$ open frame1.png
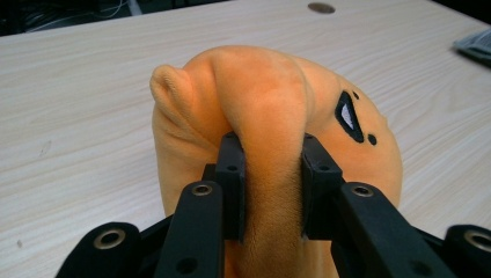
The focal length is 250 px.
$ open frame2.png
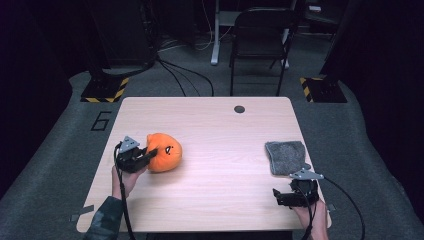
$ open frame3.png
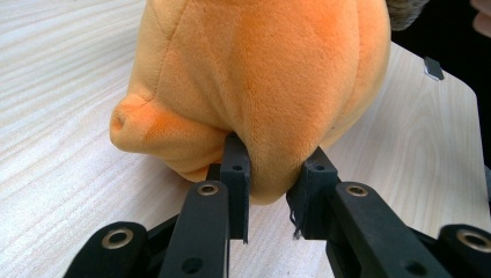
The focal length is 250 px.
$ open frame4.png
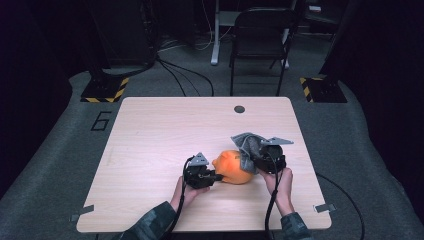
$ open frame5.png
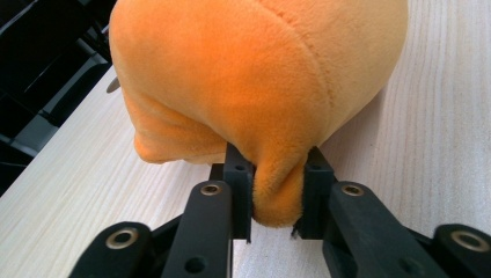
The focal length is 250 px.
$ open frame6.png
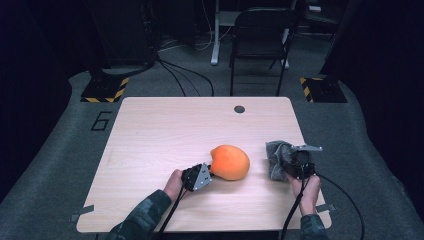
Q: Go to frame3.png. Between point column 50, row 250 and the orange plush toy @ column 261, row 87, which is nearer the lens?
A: The orange plush toy @ column 261, row 87
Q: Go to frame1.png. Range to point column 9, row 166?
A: 20.3 cm
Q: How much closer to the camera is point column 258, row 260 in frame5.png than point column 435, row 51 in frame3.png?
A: 25.8 cm
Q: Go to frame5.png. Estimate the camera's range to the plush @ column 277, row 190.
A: 8.0 cm
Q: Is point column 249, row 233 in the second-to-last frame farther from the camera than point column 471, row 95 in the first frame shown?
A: No
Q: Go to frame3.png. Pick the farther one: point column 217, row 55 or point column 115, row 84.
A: Point column 115, row 84
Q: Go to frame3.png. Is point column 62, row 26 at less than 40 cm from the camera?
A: Yes
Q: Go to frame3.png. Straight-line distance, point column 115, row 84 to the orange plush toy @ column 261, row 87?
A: 14.1 cm
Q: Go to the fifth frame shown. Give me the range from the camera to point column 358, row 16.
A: 8.4 cm
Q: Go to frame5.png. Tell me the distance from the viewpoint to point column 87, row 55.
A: 135.7 cm
